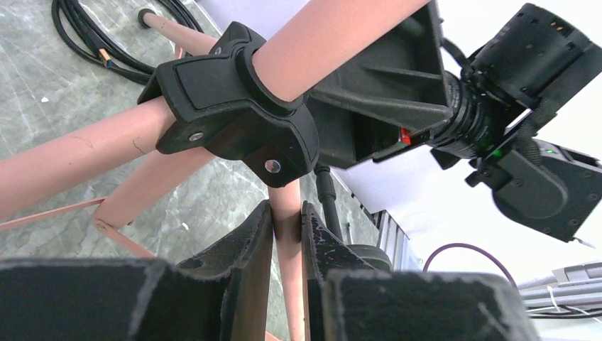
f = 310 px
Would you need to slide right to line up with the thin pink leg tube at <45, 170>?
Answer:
no
